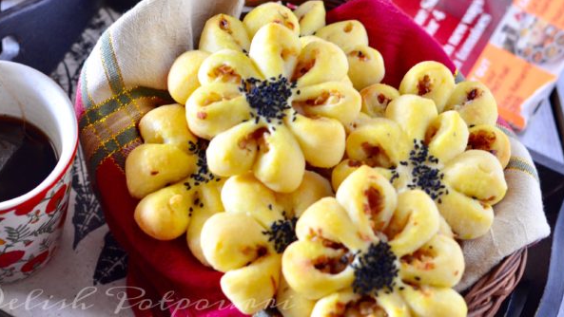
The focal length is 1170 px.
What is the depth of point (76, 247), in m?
0.637
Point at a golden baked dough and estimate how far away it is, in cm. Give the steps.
Pixel: (271, 98)
Edge pixels: (239, 174), (309, 3)
Size in pixels = √((309 - 239)² + (174 - 3)²) = 185 px
Real size ≈ 8.6 cm
Distance from the camera = focal length · real size / size in pixels = 1170 · 8.6 / 185 = 54.4 cm
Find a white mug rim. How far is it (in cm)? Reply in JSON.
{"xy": [8, 203], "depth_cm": 53.3}
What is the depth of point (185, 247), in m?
0.564
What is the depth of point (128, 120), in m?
0.582
